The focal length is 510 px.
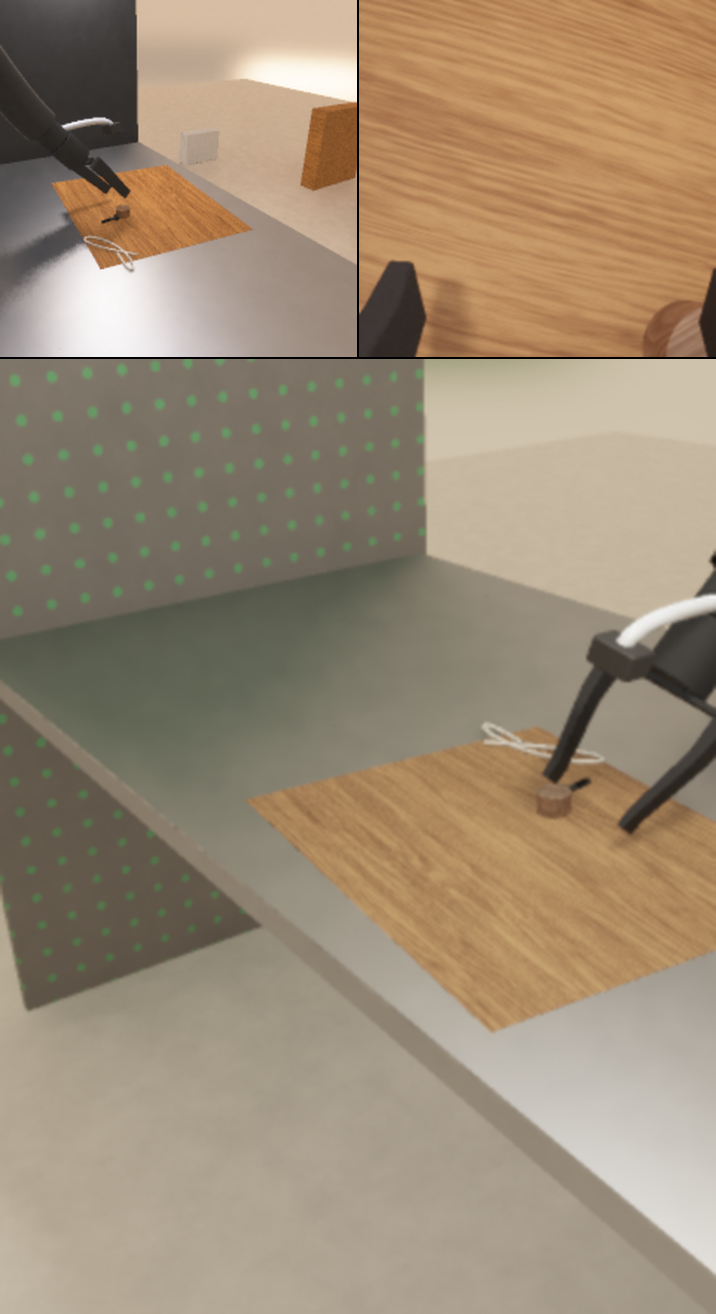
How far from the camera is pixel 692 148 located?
185mm

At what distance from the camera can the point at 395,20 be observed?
0.169 m

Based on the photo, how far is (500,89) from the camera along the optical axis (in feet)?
0.569

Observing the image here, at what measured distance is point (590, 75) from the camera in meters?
0.180

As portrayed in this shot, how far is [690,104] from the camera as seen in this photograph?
18.7 centimetres

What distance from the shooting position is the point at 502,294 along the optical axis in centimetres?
16.5
